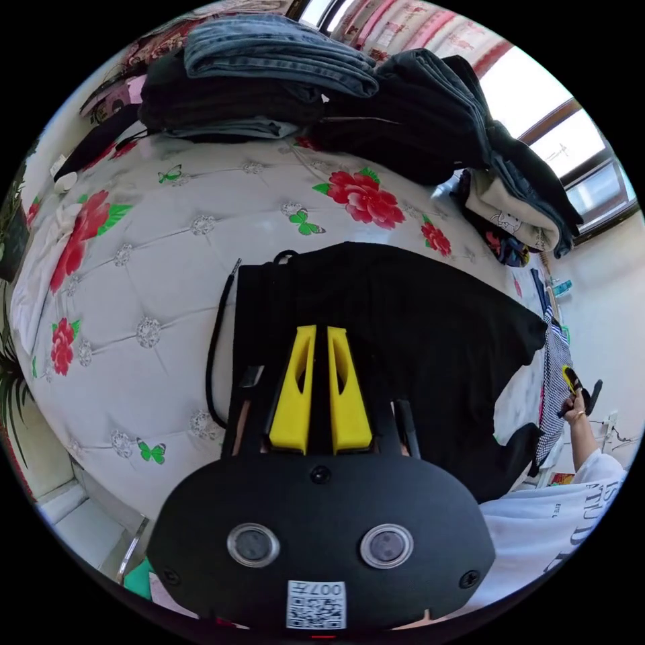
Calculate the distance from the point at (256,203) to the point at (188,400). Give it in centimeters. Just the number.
33.6

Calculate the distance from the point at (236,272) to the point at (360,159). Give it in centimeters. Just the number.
48.1

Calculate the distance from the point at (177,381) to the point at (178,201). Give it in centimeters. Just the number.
31.8

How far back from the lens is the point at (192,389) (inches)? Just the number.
8.1

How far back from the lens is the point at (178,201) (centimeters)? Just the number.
24.1

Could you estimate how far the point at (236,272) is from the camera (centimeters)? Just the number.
25.4

